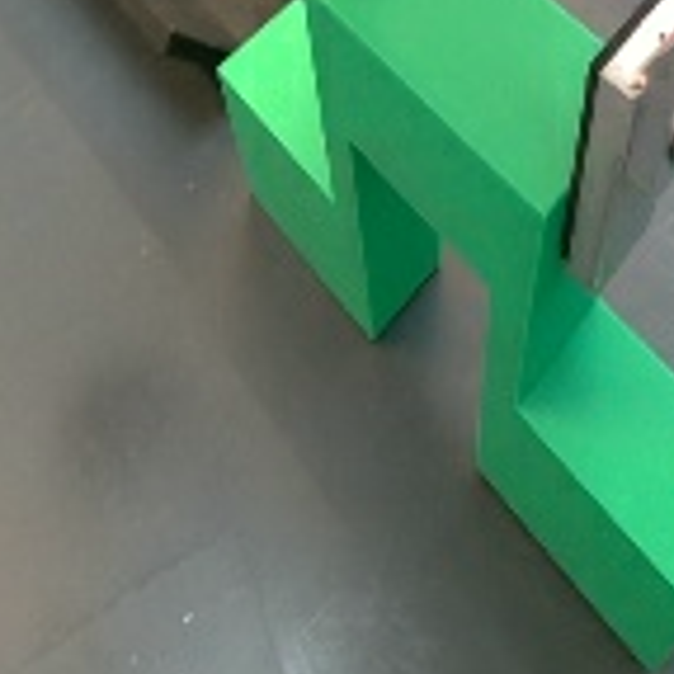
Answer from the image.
[request] Figure out whether the surface at 157,337 or the surface at 238,638 is nearer the camera.
(1) the surface at 238,638
(2) the surface at 157,337
[reply] 1
[request] Which of these is closer to the viewer: the surface at 402,101 or the surface at 11,228?
(1) the surface at 402,101
(2) the surface at 11,228
[reply] 1
[request] Tell me how far it is between the surface at 238,638 and the surface at 157,337.
(1) 7 centimetres
(2) 13 centimetres
[reply] 1
[request] how far away is the surface at 120,68 from the camera in this shot
(1) 27 centimetres
(2) 8 centimetres
(3) 15 centimetres
(4) 51 centimetres
[reply] 1
[request] How far is the surface at 402,242 from where the picture was taken?
(1) 21 centimetres
(2) 11 centimetres
[reply] 1
[request] distance from camera to the surface at 162,299?
(1) 11 centimetres
(2) 24 centimetres
(3) 5 centimetres
(4) 50 centimetres
[reply] 2
